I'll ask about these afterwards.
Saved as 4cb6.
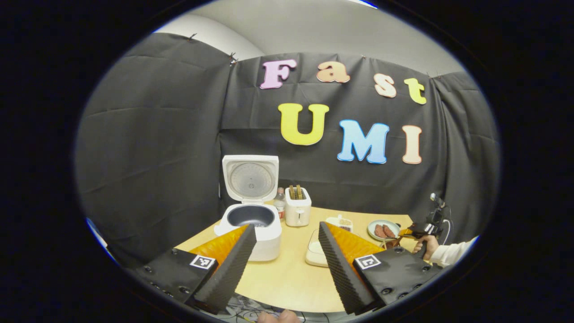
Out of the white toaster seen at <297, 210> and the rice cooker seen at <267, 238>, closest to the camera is the rice cooker.
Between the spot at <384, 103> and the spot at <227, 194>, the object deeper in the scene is the spot at <227, 194>.
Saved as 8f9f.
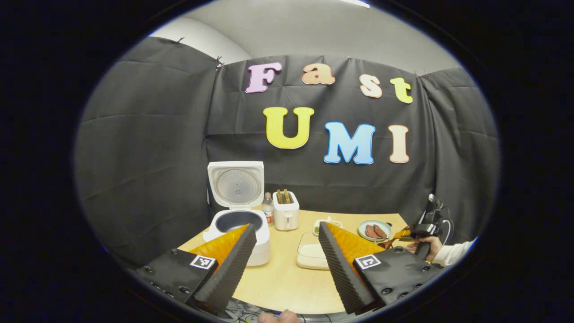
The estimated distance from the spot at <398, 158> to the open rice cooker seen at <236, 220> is 1177 mm.
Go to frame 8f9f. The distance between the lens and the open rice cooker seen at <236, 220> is 652 mm.
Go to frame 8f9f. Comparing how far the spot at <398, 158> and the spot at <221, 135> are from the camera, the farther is the spot at <221, 135>.
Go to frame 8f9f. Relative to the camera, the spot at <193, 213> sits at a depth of 919 mm.
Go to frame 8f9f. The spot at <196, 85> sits 870 mm from the camera.
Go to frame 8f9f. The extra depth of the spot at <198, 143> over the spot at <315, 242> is 378 mm.
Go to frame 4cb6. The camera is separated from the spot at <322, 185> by 1026 mm.
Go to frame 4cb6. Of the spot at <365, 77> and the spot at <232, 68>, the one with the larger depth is the spot at <232, 68>.
